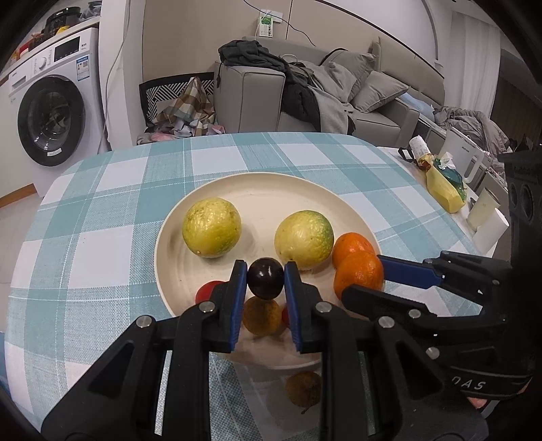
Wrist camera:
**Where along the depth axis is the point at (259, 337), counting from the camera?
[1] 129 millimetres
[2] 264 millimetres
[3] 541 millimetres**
[1]

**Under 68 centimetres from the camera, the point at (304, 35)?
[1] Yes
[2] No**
[2]

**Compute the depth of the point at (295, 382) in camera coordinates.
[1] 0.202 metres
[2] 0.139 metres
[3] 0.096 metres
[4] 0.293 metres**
[3]

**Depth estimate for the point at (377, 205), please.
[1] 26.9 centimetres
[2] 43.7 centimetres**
[1]

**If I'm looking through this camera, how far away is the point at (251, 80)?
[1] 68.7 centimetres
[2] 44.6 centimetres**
[1]

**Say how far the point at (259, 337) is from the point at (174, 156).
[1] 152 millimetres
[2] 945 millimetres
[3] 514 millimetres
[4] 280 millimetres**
[4]

